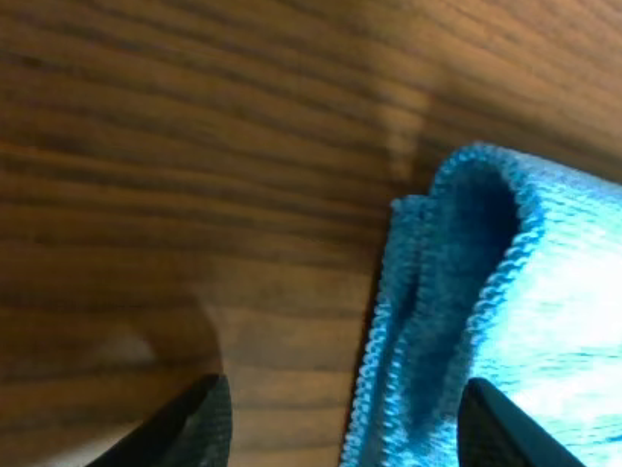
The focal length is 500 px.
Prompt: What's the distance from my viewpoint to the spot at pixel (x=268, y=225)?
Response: 10.0cm

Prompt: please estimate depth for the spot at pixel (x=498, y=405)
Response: 7.8cm

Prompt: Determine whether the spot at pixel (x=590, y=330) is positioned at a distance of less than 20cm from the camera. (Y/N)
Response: Y

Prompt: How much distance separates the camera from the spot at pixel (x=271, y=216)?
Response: 10.0cm

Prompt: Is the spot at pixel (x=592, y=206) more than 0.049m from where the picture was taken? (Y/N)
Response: Y

